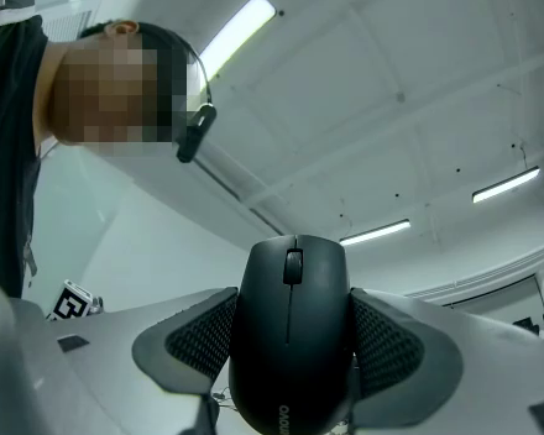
From the camera, how far is the point at x=186, y=265? Answer: The point at x=186, y=265 sits 2.20 meters from the camera.
Give me the range from the camera to the point at x=366, y=114. Answer: The point at x=366, y=114 appears at a camera distance of 1.86 meters.
Which is nearer to us in this shot, the point at x=189, y=221 or the point at x=183, y=278? Answer: Looking at the point at x=189, y=221 and the point at x=183, y=278, the camera sits closer to the point at x=183, y=278.
Quick one: depth of the point at x=173, y=216? Answer: From the viewpoint of this photo, the point at x=173, y=216 is 2.31 meters away.
In terms of distance to the camera, which is greater: the point at x=345, y=136 or the point at x=165, y=155? Answer: For the point at x=345, y=136 versus the point at x=165, y=155, the deeper object is the point at x=165, y=155.
Please determine how far apart the point at x=345, y=136 and the point at x=173, y=216 are. Answer: distance from the point at x=345, y=136 to the point at x=173, y=216 is roughly 2.46 meters
